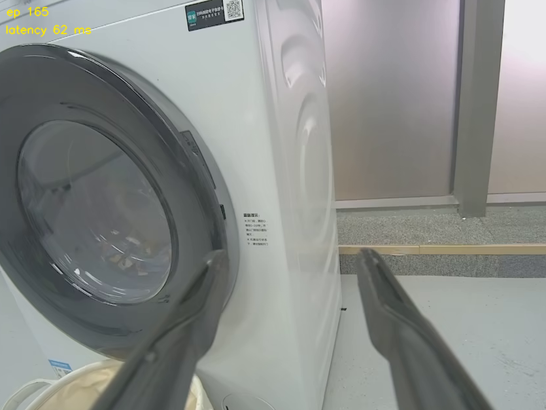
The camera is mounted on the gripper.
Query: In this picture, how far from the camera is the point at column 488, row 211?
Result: roughly 118.0 centimetres
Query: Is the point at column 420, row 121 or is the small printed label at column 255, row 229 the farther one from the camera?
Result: the point at column 420, row 121
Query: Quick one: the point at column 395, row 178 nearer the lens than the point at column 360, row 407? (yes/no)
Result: no
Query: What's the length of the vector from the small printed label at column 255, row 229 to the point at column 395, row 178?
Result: roughly 101.0 centimetres
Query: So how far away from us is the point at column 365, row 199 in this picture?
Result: roughly 135.4 centimetres
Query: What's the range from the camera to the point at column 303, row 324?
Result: roughly 50.8 centimetres
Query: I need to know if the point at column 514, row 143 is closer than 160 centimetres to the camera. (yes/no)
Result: yes
